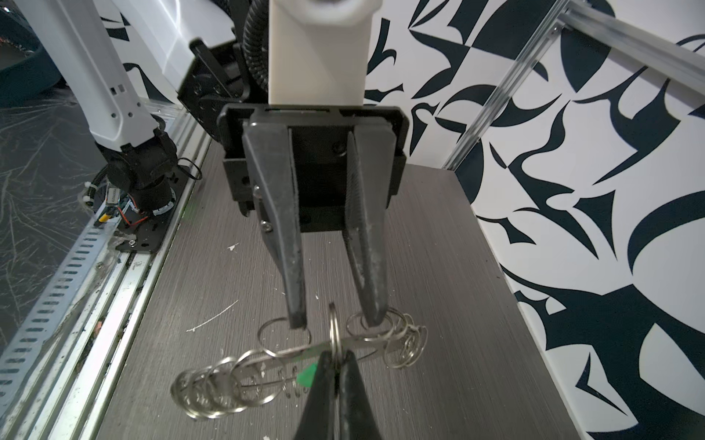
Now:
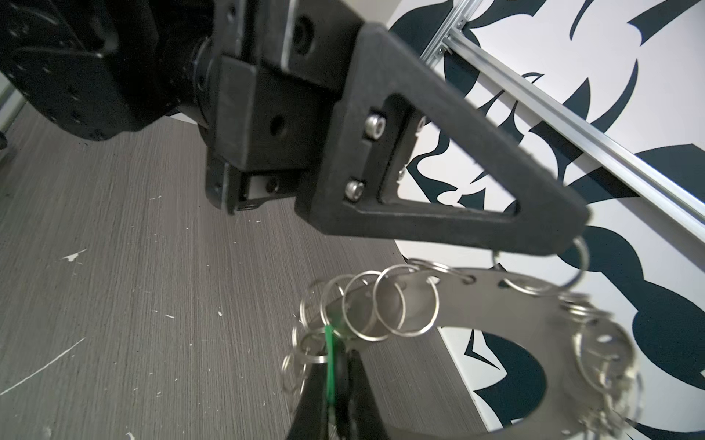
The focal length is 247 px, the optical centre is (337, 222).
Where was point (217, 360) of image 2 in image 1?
[314, 332]
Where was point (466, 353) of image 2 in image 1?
[576, 386]
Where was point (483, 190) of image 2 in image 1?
[610, 193]
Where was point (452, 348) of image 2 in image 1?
[556, 377]
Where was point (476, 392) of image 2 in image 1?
[588, 434]
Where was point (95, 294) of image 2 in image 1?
[243, 272]
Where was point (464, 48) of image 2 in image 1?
[589, 22]
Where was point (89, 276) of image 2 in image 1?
[240, 260]
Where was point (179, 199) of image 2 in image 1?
hidden
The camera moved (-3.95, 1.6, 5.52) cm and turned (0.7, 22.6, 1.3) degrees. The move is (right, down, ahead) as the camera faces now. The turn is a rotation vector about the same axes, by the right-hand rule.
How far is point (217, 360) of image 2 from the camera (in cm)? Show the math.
Same point in image 1: (314, 332)
Lens distortion: small, but non-square pixels can throw off triangulation
Depth by eye ≈ 30.6 cm
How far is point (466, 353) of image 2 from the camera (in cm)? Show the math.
Same point in image 1: (576, 386)
Lens distortion: small, but non-square pixels can throw off triangulation
Depth by eye ≈ 53.1 cm
